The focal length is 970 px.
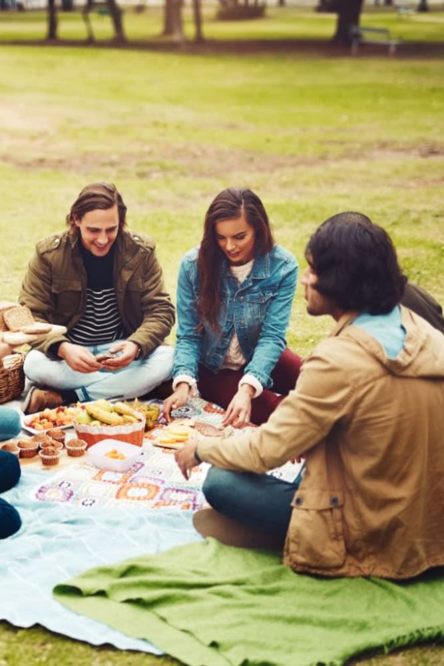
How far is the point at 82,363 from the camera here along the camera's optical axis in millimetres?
5809

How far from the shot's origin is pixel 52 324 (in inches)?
242

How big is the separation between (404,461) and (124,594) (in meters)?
1.23

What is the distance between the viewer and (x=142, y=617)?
381 cm

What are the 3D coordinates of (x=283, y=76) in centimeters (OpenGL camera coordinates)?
(164, 680, -2589)

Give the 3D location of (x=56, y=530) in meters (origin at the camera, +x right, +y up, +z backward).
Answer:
(-0.76, -0.91, -4.49)

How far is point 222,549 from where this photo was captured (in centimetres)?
428

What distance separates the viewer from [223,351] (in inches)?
233

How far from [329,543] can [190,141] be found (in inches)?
555

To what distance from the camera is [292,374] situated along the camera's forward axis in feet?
19.7

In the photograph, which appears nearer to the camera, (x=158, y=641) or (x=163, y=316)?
(x=158, y=641)

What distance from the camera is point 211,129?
1852cm

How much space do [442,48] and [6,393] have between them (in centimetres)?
2893

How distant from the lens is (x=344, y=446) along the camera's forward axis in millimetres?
3832

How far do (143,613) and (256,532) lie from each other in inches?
28.6

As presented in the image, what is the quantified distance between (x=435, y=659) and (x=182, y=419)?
2.45 meters

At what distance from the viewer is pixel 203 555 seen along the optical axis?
166 inches

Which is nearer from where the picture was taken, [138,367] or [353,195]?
[138,367]

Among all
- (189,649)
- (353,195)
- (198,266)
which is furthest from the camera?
(353,195)

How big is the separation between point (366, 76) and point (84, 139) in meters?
10.6

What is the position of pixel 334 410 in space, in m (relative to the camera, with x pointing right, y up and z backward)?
(0.43, -0.30, -3.71)

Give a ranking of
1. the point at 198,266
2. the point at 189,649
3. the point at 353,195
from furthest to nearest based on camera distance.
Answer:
the point at 353,195 > the point at 198,266 > the point at 189,649
